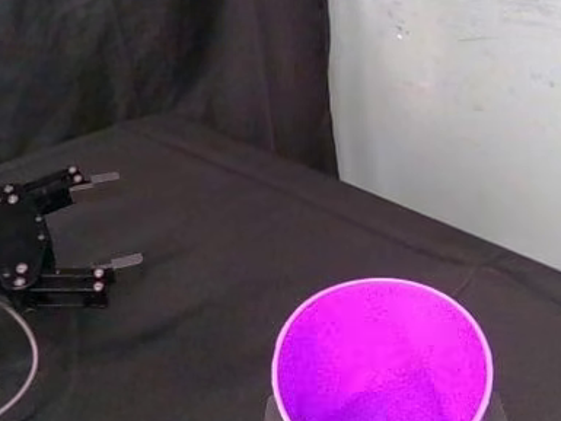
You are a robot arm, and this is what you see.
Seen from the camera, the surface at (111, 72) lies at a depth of 0.799 m.
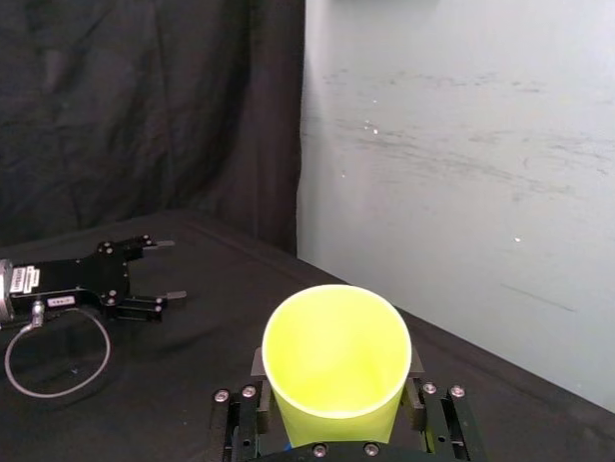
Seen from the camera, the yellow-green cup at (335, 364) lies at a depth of 0.185 m.
